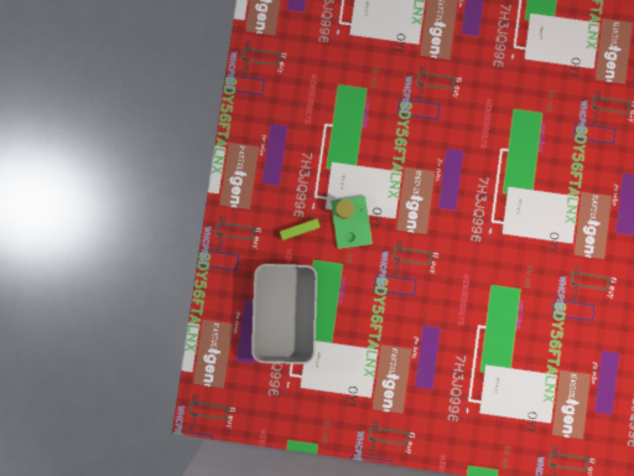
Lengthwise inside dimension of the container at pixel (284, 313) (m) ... 0.148
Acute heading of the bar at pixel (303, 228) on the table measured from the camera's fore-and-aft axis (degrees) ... 70
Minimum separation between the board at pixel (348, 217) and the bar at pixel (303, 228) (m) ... 0.024
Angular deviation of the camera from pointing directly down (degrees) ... 2
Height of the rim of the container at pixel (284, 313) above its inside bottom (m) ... 0.043
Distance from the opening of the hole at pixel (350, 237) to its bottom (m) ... 0.008
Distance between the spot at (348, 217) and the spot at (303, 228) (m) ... 0.075
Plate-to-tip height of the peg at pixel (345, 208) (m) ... 0.036
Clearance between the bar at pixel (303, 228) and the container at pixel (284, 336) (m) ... 0.040
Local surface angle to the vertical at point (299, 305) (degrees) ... 90
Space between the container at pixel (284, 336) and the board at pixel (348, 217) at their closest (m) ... 0.051
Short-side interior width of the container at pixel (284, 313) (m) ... 0.093
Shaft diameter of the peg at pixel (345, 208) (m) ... 0.029
